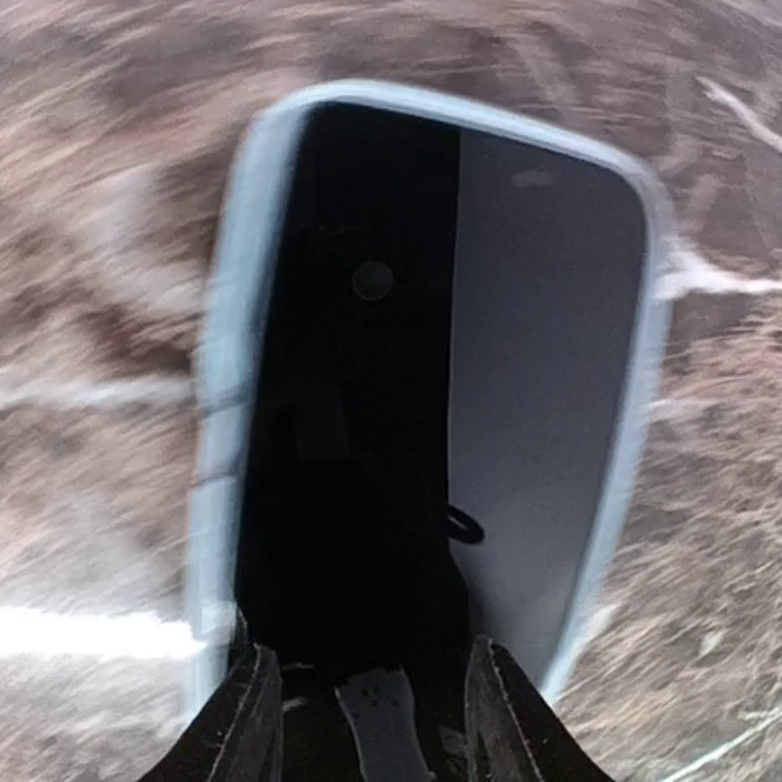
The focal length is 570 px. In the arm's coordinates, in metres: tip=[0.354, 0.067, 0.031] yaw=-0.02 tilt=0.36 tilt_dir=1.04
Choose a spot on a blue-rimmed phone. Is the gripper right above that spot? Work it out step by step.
Blue-rimmed phone: at (422, 399)
Where the gripper would land: (361, 629)
Offset right in the image ~ 0.012 m
Offset up in the image ~ 0.046 m
Image right, in the arm's axes = (cos(yaw), sin(yaw)) = (cos(-0.02), sin(-0.02)) = (1.000, -0.020)
Image up, in the arm's axes = (-sin(yaw), cos(yaw)) = (0.020, 1.000)
Move = offset right * image right + offset up * image up = 0.012 * (1.000, -0.020) + 0.046 * (0.020, 1.000) = (0.013, 0.046) m
Target = tip + move = (0.354, 0.067) + (0.013, 0.046) = (0.367, 0.113) m
Length of the move = sqrt(0.013**2 + 0.046**2) = 0.048 m
Lined up (within 0.02 m)? 0.048 >= 0.02, so no
